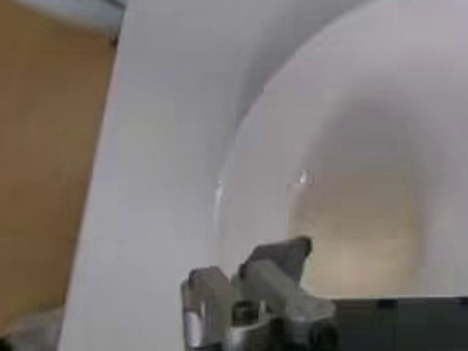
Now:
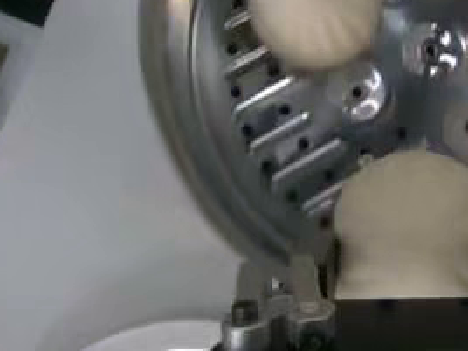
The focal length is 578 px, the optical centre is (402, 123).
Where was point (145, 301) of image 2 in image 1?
[370, 3]
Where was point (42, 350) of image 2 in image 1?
[257, 78]
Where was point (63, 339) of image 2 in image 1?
[280, 62]
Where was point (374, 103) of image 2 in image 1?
out of view
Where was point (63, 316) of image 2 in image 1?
[275, 35]
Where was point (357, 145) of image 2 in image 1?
out of view
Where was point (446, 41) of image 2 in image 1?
out of view
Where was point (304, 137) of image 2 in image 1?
out of view
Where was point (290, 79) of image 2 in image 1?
out of view
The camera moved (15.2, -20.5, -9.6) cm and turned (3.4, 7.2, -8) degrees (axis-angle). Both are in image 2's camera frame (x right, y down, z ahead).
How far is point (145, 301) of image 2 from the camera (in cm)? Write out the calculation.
In image 1: (370, 3)
Lens distortion: small
Corrected for the turn = (370, 3) rotated by (-3.4, -7.2, 8) degrees = (312, 29)
Shift in y = 29 - 301 = -272 px
Pixels from centre = 29 - 123 = -94 px
Depth = (focal length * move down - pixels from centre * move ahead) / shift = (578 * (-20.5) - (-94) * (-9.6)) / (-272) = (-11849 - 902.4) / (-272) = -12751.4 / (-272) = 46.9 cm
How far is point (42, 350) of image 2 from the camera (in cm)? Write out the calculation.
In image 1: (257, 78)
Lens distortion: small
Corrected for the turn = (257, 78) rotated by (-3.4, -7.2, 8) degrees = (184, 86)
Shift in y = 86 - 350 = -264 px
Pixels from centre = 86 - 123 = -37 px
Depth = (focal length * move down - pixels from centre * move ahead) / shift = (578 * (-20.5) - (-37) * (-9.6)) / (-264) = (-11849 - 355.2) / (-264) = -12204.2 / (-264) = 46.2 cm
